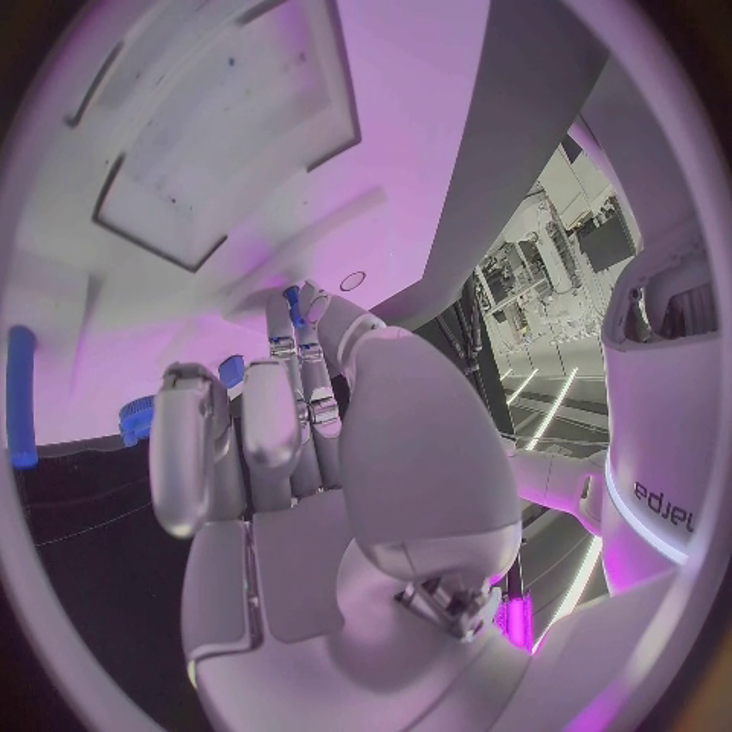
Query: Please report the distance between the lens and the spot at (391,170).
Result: Around 0.082 m.
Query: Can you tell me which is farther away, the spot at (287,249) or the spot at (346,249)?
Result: The spot at (346,249).
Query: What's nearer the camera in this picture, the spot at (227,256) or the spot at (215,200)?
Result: The spot at (215,200).
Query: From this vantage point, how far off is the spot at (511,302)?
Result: Around 2.796 m.
